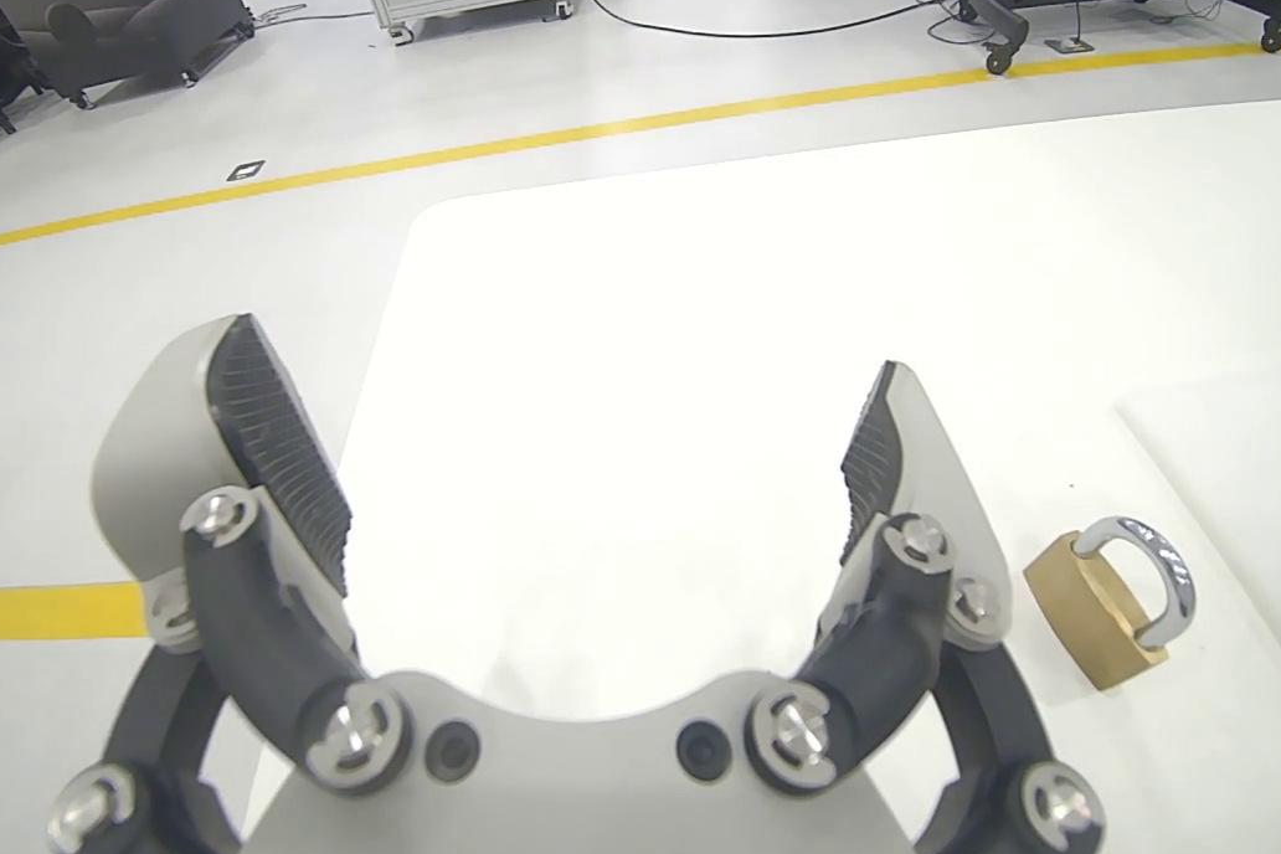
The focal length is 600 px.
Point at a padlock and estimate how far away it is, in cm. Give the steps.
Pixel: (1097, 613)
Opposite edges: (1084, 530), (1155, 666)
Size in pixels = √((1155 - 1084)² + (666 - 530)²) = 153 px
Physical size ≈ 4.5 cm
Distance from the camera = focal length × physical size / size in pixels = 600 × 4.5 / 153 = 17.6 cm
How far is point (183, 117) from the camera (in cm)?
277.2
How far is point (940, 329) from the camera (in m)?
0.309
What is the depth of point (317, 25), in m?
3.486
